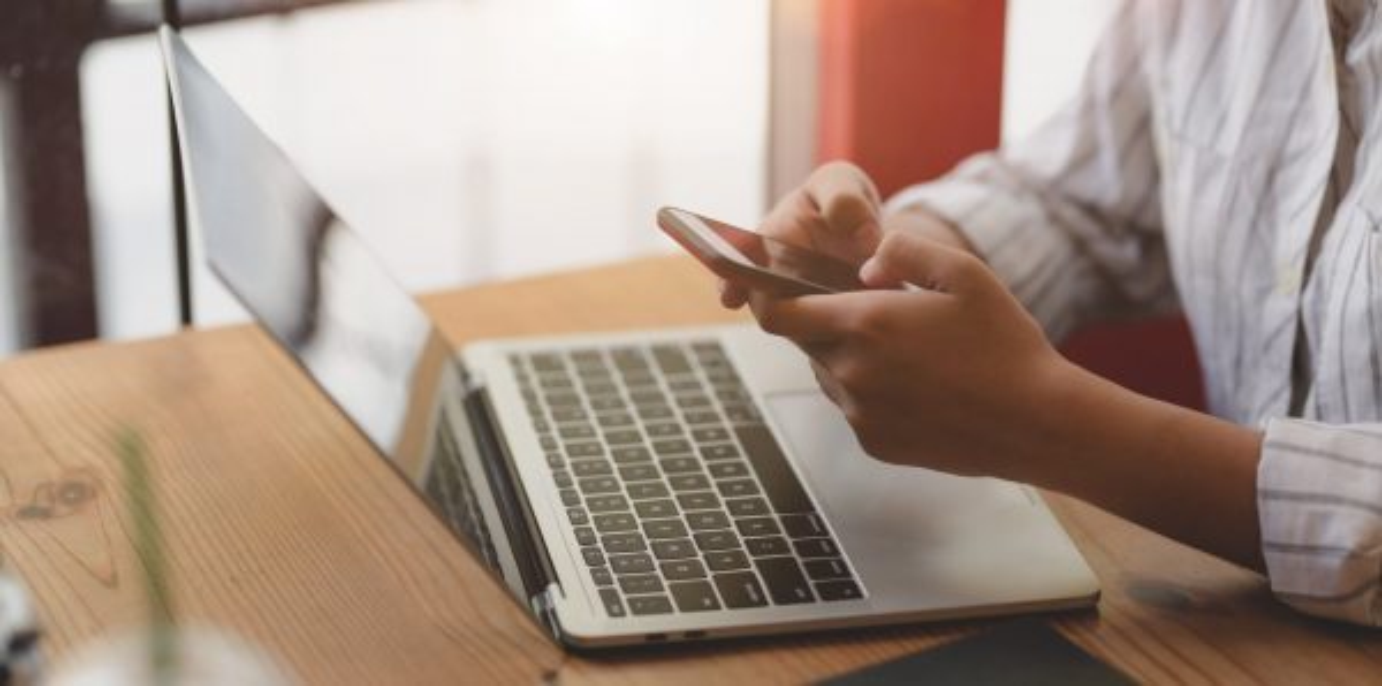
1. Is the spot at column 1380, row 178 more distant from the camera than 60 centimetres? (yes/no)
Yes.
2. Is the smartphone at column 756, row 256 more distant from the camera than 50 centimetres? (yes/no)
Yes.
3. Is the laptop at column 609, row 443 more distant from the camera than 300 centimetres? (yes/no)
No.
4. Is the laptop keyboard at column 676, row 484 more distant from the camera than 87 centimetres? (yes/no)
Yes.
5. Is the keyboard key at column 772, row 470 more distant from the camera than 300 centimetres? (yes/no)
No.
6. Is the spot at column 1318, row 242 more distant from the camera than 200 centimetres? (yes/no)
No.
